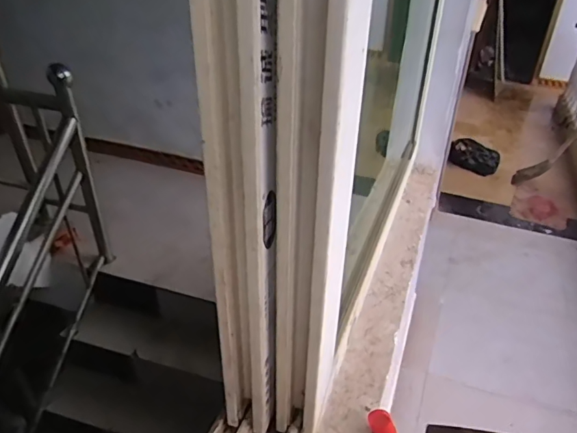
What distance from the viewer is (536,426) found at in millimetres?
1634

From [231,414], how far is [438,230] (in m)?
2.223

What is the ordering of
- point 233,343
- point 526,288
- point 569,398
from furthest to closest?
point 526,288 → point 569,398 → point 233,343

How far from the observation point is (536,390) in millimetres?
1669

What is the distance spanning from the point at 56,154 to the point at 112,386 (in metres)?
1.025

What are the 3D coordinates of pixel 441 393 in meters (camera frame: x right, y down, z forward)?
(0.602, 0.695, 1.722)

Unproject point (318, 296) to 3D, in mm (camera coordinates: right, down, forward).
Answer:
(22, 57, 330)

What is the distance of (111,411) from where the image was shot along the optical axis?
6.962ft

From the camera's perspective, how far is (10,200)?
2.180 m

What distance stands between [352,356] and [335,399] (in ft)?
0.234

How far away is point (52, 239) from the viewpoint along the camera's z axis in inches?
89.22

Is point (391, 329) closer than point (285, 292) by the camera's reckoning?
No

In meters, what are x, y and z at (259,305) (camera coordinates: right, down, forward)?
(-0.021, 0.067, 0.351)

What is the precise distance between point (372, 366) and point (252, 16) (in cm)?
41.8

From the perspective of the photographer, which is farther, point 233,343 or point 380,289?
point 380,289

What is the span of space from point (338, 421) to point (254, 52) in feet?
1.225

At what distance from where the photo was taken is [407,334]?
1.897m

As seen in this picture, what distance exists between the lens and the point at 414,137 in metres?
0.939

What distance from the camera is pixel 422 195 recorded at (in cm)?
94.8

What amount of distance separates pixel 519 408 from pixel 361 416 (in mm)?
1538

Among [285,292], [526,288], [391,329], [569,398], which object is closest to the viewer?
[285,292]

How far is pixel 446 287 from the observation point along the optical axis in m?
2.163

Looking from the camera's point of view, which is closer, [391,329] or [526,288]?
[391,329]
